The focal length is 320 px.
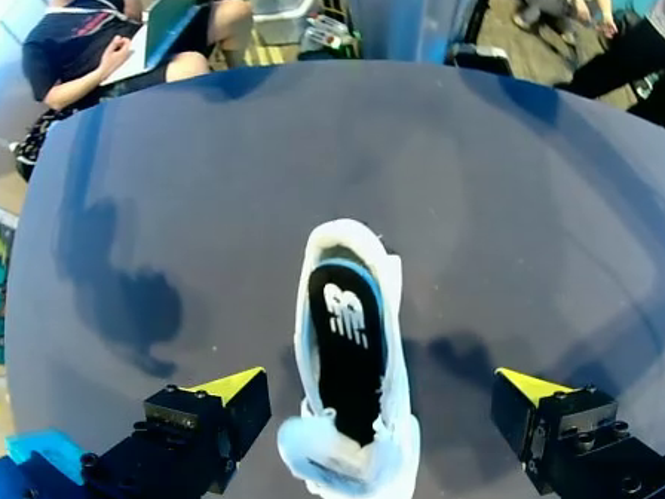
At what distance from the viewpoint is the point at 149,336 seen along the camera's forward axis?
344mm

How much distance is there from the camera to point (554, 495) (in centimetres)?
21.7

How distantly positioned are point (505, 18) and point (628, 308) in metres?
1.985

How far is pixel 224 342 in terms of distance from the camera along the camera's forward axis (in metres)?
0.327

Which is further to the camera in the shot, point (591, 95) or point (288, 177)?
point (591, 95)

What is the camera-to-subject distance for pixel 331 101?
383mm

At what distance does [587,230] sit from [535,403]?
1.132ft

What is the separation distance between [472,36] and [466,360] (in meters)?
1.232

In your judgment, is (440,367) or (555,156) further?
(555,156)

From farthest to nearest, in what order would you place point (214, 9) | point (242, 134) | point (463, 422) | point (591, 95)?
point (591, 95) > point (214, 9) > point (242, 134) > point (463, 422)

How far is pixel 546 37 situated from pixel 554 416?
7.246 feet

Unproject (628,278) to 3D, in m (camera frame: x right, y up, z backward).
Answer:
(0.371, -0.036, -0.265)

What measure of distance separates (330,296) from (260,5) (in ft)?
5.263

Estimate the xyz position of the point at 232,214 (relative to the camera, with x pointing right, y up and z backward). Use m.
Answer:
(-0.121, 0.041, -0.363)

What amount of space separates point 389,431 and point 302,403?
136mm

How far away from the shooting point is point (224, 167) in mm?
382

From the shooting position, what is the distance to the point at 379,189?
0.342m

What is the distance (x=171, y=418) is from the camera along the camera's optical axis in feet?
0.222

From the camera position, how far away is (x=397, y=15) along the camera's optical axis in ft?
1.783

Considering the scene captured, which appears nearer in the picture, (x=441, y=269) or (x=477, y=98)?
(x=441, y=269)

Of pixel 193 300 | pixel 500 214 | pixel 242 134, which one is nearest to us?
pixel 500 214

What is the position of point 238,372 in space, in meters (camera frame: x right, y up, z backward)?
(-0.107, -0.132, -0.317)

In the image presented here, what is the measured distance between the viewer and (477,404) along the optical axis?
26.9 centimetres
